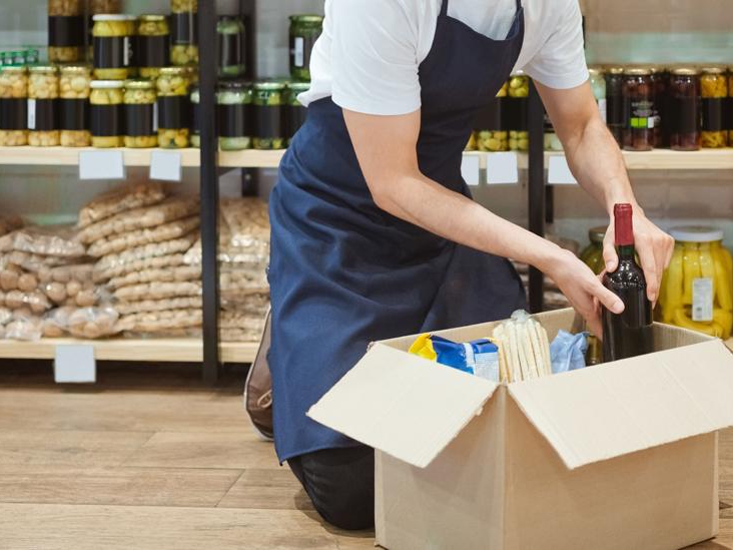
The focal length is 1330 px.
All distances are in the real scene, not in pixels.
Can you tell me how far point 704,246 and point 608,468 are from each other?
1425 millimetres

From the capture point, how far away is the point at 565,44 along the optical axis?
7.86 ft

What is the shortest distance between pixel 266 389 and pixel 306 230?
1.54 feet

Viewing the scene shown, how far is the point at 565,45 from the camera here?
2395mm

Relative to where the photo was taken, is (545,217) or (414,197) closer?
(414,197)

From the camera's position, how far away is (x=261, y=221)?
3466 millimetres

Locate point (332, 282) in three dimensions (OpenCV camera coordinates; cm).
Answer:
(-6, 1, 243)

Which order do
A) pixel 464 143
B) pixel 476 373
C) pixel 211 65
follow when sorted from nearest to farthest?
1. pixel 476 373
2. pixel 464 143
3. pixel 211 65

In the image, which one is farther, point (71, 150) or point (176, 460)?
point (71, 150)

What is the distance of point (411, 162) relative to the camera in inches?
87.7

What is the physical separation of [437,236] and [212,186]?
94cm

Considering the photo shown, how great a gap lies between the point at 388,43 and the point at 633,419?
0.72 metres

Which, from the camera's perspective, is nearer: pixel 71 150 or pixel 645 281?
pixel 645 281

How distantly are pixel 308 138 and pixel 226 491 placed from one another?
2.33 feet

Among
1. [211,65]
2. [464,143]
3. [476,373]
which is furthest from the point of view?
[211,65]

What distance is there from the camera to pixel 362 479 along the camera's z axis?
2320 mm

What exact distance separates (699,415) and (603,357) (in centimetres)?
24

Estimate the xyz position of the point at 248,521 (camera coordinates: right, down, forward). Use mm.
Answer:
(-215, 451, 2427)

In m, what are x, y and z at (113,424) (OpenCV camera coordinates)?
(-0.59, 0.35, 3.12)

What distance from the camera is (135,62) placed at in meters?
3.42

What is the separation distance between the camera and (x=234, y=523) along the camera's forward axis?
2.42m

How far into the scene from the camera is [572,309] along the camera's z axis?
231cm

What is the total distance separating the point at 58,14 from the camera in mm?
3542
